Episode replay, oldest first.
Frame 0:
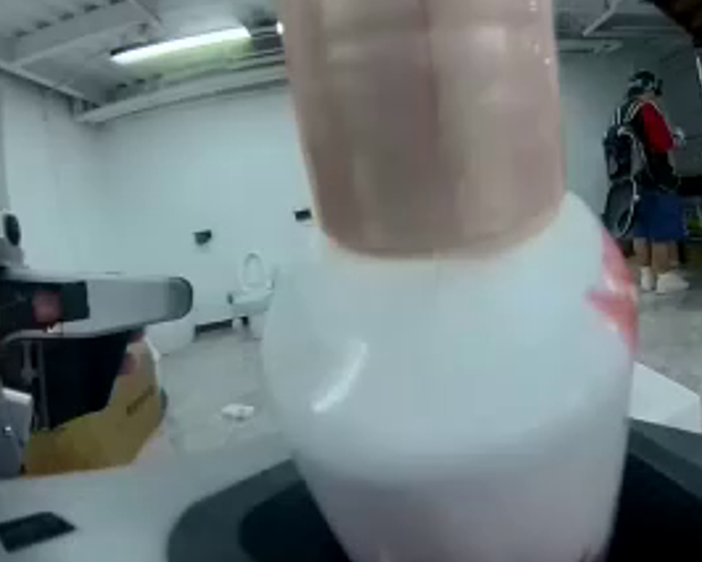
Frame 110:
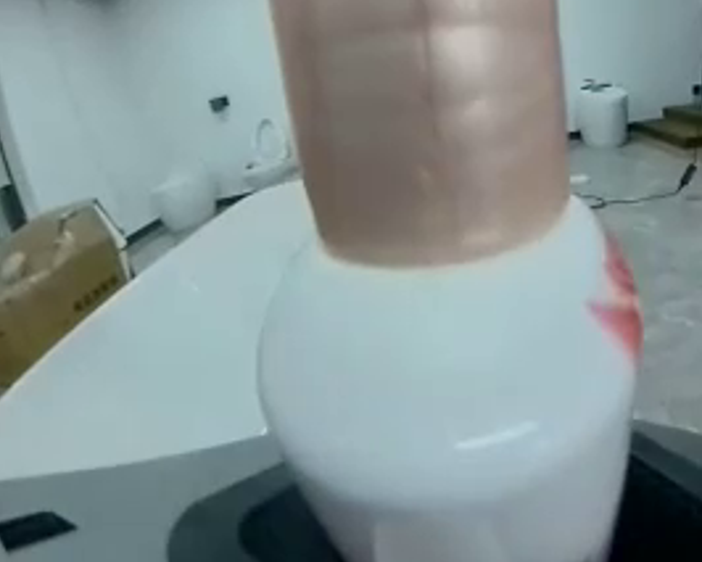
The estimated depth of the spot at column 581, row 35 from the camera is 266 cm.
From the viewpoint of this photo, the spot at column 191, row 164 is 408 cm away.
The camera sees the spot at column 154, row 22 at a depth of 351 cm.
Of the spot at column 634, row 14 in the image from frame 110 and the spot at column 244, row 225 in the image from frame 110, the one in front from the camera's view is the spot at column 244, row 225 in the image from frame 110.
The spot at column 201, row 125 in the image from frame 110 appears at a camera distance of 392 cm.
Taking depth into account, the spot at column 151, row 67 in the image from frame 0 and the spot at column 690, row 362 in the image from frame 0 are 497 cm apart.
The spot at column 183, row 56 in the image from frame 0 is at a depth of 362 cm.
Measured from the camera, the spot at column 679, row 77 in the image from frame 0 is 242 cm away.
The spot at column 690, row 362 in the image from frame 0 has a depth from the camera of 146 cm.
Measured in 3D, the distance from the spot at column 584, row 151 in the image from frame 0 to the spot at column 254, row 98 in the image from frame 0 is 394 cm.
